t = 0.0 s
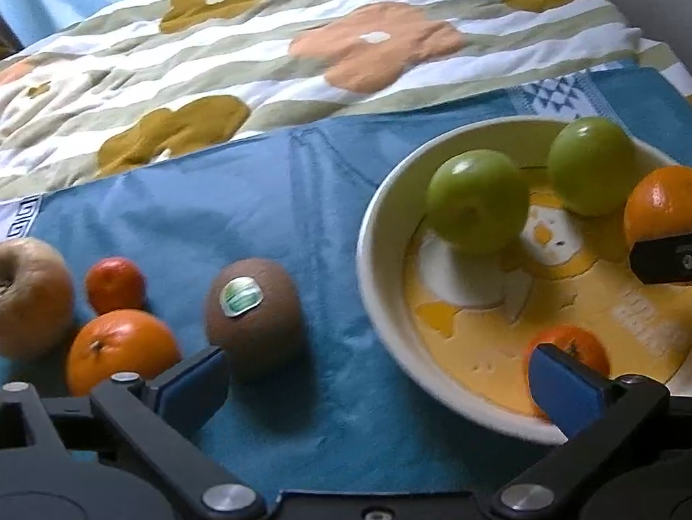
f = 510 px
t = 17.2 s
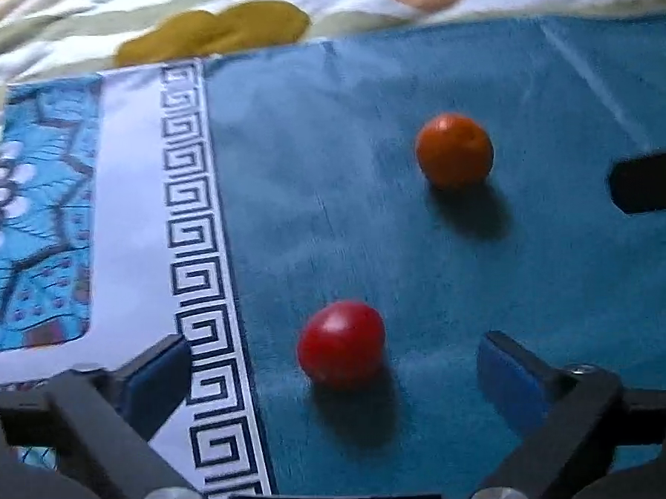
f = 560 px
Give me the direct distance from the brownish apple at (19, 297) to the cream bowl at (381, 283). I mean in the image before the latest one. 194 millimetres
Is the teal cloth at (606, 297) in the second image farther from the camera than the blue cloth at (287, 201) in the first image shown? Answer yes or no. no
